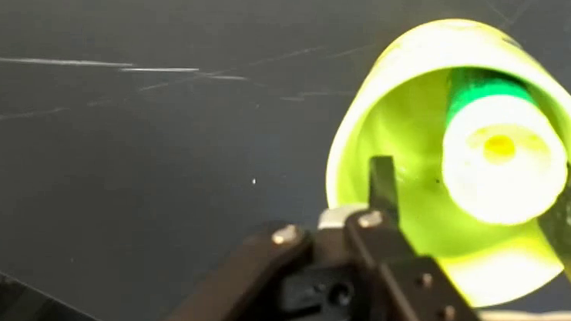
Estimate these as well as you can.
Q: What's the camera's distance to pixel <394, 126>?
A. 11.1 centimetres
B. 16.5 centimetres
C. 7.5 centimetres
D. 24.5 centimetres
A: D
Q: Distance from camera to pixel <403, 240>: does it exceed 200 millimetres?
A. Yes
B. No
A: B
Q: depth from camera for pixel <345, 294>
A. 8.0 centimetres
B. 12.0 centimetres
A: B
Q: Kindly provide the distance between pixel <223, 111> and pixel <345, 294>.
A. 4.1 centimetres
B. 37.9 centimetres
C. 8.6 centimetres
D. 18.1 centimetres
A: D
